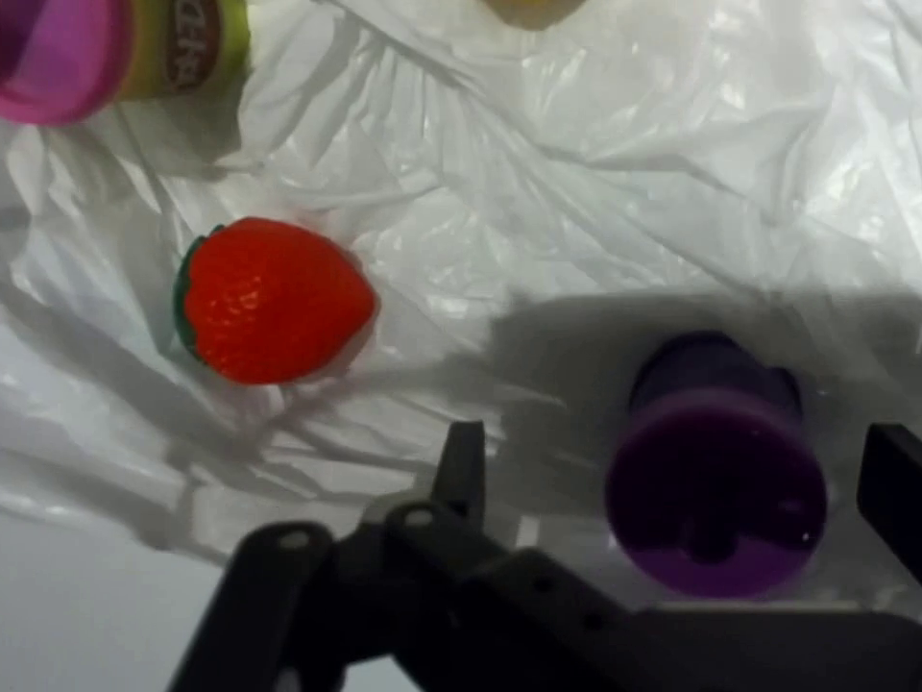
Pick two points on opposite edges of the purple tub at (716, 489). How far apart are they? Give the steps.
Actual size: about 4.2 cm
Edge pixels: (619, 439), (826, 500)
Size in pixels = sqrt((826 - 619)^2 + (500 - 439)^2) = 216 px
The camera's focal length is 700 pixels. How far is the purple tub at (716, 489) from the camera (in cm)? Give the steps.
Depth = focal length * actual size / size in pixels = 700 * 4.2 / 216 = 13.6 cm
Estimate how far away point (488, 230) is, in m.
0.186
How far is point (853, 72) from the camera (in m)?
0.155
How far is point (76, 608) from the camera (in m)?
0.298
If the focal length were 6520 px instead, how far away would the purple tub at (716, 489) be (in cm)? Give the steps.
Depth = focal length * actual size / size in pixels = 6520 * 4.2 / 216 = 126.8 cm
